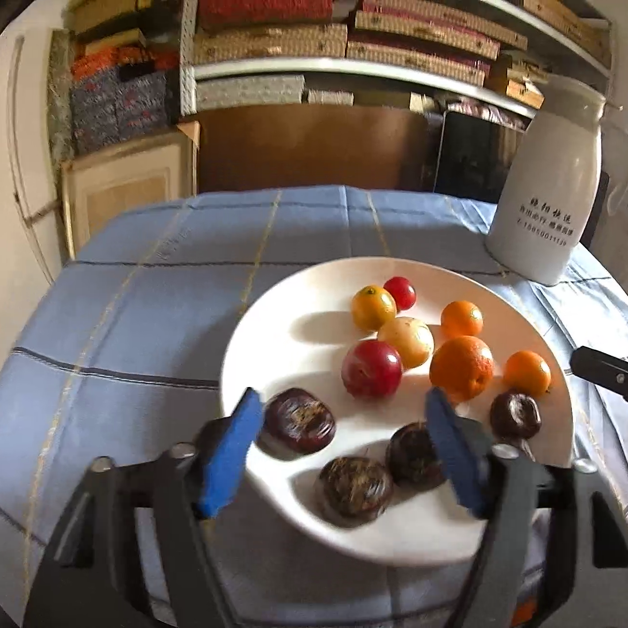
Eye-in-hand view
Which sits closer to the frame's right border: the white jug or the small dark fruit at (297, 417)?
the white jug
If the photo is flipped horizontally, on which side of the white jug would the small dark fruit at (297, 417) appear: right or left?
right
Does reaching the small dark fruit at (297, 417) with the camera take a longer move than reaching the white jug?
no
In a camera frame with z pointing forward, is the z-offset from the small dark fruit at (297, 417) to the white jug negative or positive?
positive
